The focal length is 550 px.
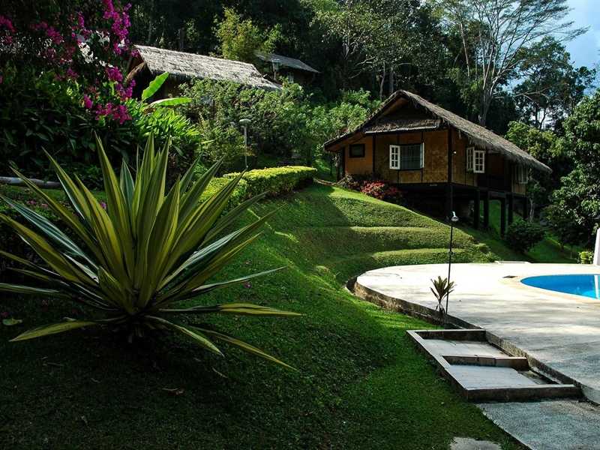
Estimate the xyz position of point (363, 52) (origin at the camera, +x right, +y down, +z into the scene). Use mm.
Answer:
(4509, -12247, 39000)

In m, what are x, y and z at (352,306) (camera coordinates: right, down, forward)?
(0.66, 1.01, 6.80)

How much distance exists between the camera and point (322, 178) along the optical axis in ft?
90.2

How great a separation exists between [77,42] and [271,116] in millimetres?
17227

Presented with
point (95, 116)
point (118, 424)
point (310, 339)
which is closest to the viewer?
point (118, 424)

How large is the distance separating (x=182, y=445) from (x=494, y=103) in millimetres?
44156

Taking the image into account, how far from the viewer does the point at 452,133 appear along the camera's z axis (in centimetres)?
2197

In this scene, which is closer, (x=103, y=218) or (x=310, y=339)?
(x=103, y=218)

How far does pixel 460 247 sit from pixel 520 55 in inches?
984

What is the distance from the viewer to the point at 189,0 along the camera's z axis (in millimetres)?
38219

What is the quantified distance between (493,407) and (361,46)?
119 ft

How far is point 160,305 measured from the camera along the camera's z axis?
142 inches

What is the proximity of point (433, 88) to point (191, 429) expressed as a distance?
43.1 meters

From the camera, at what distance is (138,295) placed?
354 cm

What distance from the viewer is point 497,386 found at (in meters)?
4.79

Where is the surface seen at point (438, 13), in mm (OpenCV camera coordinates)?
(10192, -15551, 40375)

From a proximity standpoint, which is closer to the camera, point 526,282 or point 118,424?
point 118,424

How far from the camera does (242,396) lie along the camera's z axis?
3.81 m

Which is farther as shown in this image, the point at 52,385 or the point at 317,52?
the point at 317,52

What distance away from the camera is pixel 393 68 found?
39000mm

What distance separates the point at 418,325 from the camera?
759 cm

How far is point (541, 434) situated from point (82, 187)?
3617mm

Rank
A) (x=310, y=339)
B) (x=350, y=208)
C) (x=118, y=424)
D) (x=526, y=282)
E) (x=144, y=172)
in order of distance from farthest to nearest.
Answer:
1. (x=350, y=208)
2. (x=526, y=282)
3. (x=310, y=339)
4. (x=144, y=172)
5. (x=118, y=424)
